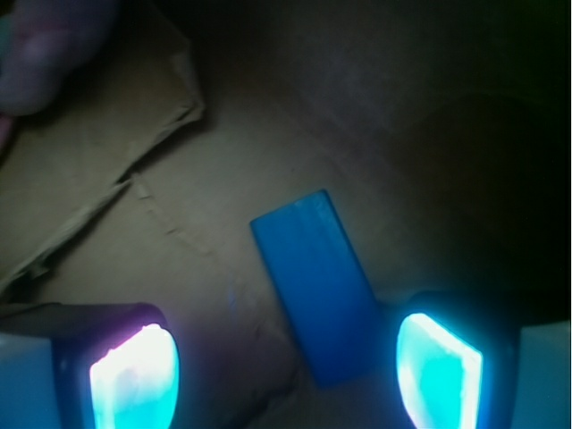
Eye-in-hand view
Input: Looking at this photo, what's the depth of pixel (399, 26)? Report lengths in inches.
Output: 4.2
Input: Looking at this photo, what's the depth of pixel (24, 32)? Report lengths in inches.
Output: 3.3
Input: Looking at this photo, what's the depth of pixel (184, 251)? Report lengths in inches.
Output: 4.4
